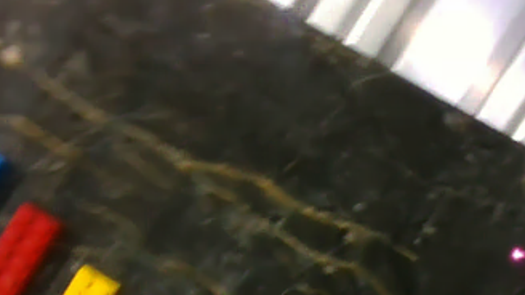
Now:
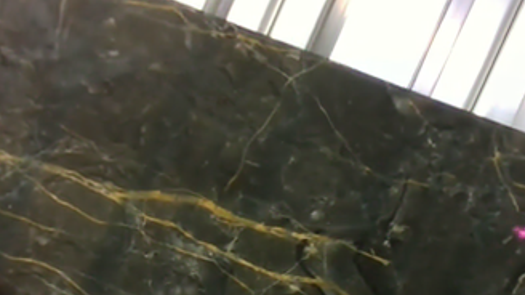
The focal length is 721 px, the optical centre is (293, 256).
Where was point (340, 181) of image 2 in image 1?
[384, 181]
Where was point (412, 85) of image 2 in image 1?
[459, 105]
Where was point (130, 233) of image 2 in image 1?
[192, 199]
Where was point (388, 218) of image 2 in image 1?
[422, 220]
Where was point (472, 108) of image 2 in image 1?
[511, 133]
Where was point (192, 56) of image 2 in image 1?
[273, 49]
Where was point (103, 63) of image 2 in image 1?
[194, 43]
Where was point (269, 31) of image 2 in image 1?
[343, 38]
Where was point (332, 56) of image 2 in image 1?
[393, 69]
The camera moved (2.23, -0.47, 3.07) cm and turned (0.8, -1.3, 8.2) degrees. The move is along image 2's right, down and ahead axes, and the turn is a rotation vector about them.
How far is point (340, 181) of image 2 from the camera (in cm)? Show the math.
In image 1: (384, 181)
Lens distortion: small
Without the rotation = (384, 181) rotated by (-0.8, 1.3, -8.2) degrees = (390, 178)
Disparity in x = 390 - 340 = 50 px
Pixels from centre = 390 - 293 = 97 px
Depth = (focal length × move right - pixels from centre × move ahead) / disparity = (721 × 2.23 - 97 × 3.07) / 50 = (1607.83 - 297.79) / 50 = 1310.04 / 50 = 26.2 cm
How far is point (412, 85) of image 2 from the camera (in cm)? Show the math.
In image 1: (459, 105)
Lens distortion: small
Without the rotation = (459, 105) rotated by (-0.8, 1.3, -8.2) degrees = (453, 91)
Disparity in x = 453 - 412 = 41 px
Pixels from centre = 453 - 293 = 160 px
Depth = (focal length × move right - pixels from centre × move ahead) / disparity = (721 × 2.23 - 160 × 3.07) / 41 = (1607.83 - 491.2) / 41 = 1116.63 / 41 = 27.2 cm
